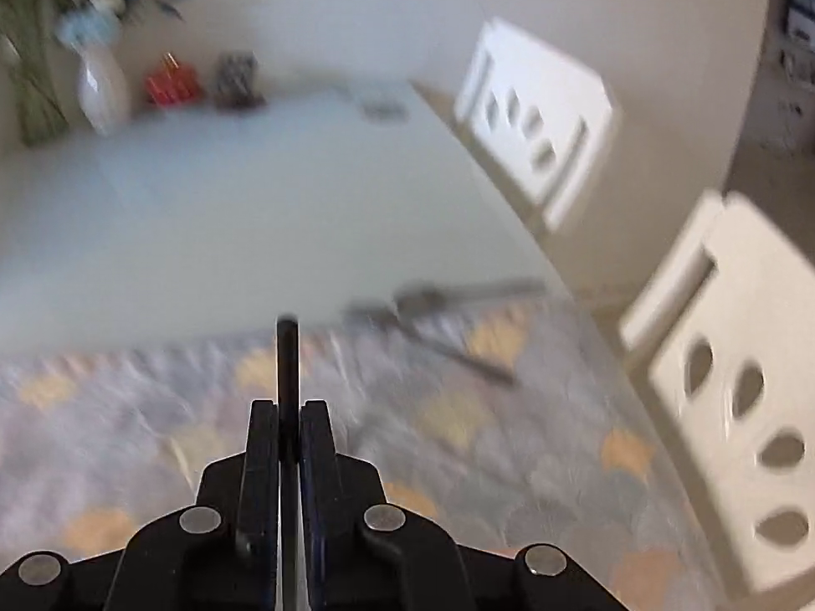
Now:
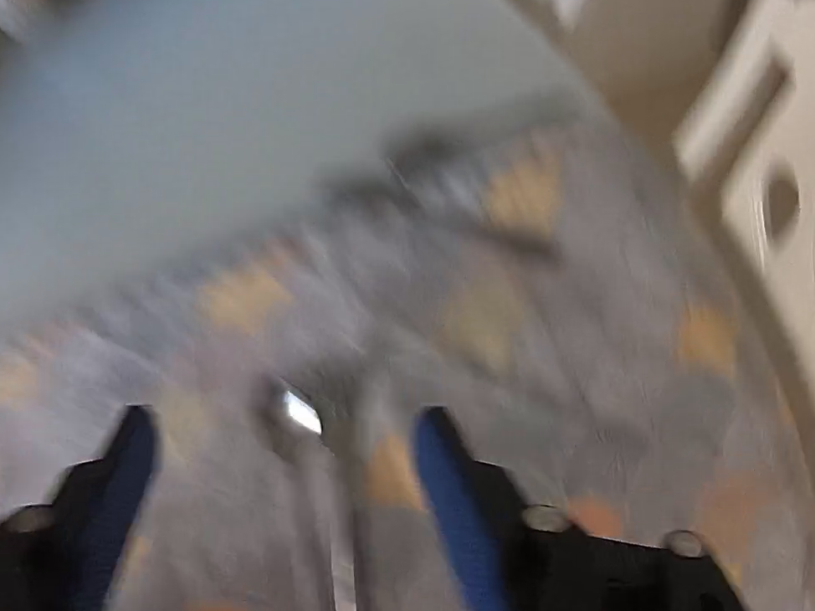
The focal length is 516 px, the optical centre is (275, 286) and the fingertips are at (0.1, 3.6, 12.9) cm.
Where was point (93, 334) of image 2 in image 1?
[133, 368]
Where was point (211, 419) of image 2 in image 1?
[226, 450]
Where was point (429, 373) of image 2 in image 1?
[409, 445]
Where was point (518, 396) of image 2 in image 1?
[475, 470]
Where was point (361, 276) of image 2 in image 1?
[366, 372]
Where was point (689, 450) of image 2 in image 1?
[608, 525]
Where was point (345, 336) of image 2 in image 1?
[348, 410]
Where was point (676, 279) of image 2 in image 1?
[606, 412]
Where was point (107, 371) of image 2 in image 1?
[141, 398]
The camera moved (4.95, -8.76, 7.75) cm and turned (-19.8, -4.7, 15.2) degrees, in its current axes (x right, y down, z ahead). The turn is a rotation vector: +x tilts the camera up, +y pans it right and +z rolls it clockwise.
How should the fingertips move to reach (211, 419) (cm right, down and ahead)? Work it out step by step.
Match in image 1: (226, 450)
Lens distortion: small
Corrected for the turn = (226, 450) rotated by (19.8, 4.7, -15.2) degrees = (289, 269)
Parallax in y = 269 − 419 = -150 px
Pixels from centre = 269 − 286 = -17 px
Depth = (focal length × move down − pixels from centre × move ahead) / parallax = (516 × (-8.76) − (-17) × 7.75) / (-150) = (-4520.16 − (-131.75)) / (-150) = -4388.41 / (-150) = 29.3 cm
Right of the camera ≈ -3.7 cm
Down from the camera ≈ 7.8 cm
From the fingertips = (right, down, depth) − fingertips = (-3.7, 7.8, 29.3) − (0.1, 3.6, 12.9) = (-3.8, 4.2, 16.4) cm
Would closing now pinch that exact spot? no
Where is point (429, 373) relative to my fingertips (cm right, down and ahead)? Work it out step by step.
Match in image 1: (409, 445)
Lens distortion: small
Corrected for the turn = (409, 445) rotated by (19.8, 4.7, -15.2) degrees = (464, 220)
Parallax in y = 220 − 373 = -153 px
Pixels from centre = 220 − 286 = -66 px
Depth = (focal length × move down − pixels from centre × move ahead) / parallax = (516 × (-8.76) − (-66) × 7.75) / (-153) = (-4520.16 − (-511.5)) / (-153) = -4008.66 / (-153) = 26.2 cm
Right of the camera ≈ 8.2 cm
Down from the camera ≈ 4.6 cm
From the fingertips = (right, down, depth) − fingertips = (8.2, 4.6, 26.2) − (0.1, 3.6, 12.9) = (8.1, 1.0, 13.3) cm
Would closing now pinch that exact spot? no
